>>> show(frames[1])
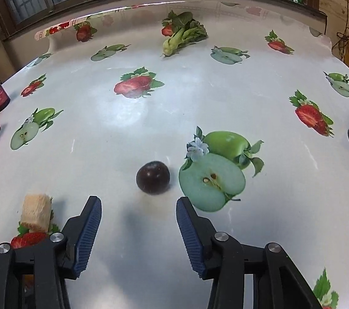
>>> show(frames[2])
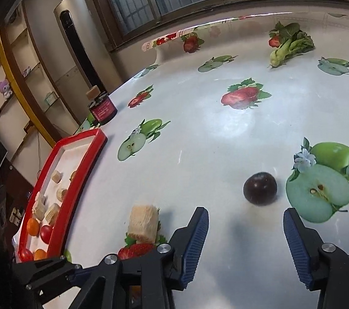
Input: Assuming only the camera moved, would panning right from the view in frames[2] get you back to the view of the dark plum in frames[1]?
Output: Yes.
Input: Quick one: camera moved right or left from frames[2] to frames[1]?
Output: Right.
